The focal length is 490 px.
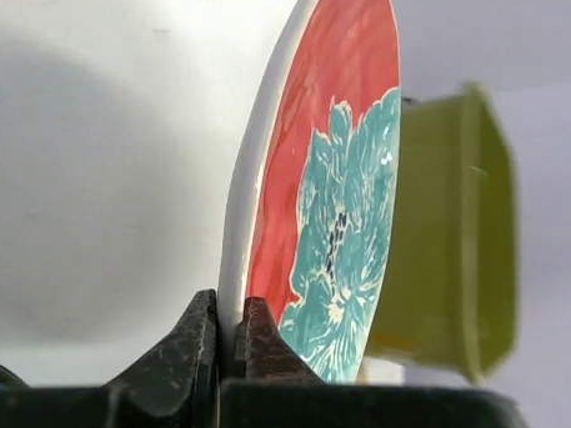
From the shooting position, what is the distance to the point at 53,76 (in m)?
0.276

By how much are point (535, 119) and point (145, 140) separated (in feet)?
2.359

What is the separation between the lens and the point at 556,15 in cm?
69.1

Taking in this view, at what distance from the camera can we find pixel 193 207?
1.232 ft

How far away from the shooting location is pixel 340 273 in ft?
0.806

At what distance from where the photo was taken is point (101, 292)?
0.961ft

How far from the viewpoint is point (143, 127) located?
33.6cm

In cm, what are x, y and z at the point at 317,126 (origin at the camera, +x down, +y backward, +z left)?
(-3.6, -21.1, -1.3)

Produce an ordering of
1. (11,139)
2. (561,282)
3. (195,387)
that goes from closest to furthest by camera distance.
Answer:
(195,387) → (11,139) → (561,282)

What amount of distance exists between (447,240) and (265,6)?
0.286 metres

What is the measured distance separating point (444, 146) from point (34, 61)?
31.0 centimetres

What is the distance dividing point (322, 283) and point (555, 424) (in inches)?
27.60

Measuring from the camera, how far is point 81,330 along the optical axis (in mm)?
278

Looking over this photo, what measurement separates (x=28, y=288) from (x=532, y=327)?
75.7 cm

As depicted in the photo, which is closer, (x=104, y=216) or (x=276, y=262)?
(x=276, y=262)

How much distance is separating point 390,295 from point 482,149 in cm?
30.7

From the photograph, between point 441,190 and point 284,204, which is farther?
point 441,190

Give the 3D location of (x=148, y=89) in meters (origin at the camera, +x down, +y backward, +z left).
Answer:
(-0.087, -0.343, 0.096)

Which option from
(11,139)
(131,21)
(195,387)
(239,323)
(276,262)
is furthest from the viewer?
(131,21)

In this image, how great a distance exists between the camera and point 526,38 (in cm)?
74.3

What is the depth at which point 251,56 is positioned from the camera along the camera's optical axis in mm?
467

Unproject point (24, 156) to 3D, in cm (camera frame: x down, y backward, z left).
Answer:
(-3.1, -25.6, 14.0)

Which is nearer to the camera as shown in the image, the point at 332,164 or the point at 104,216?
the point at 332,164
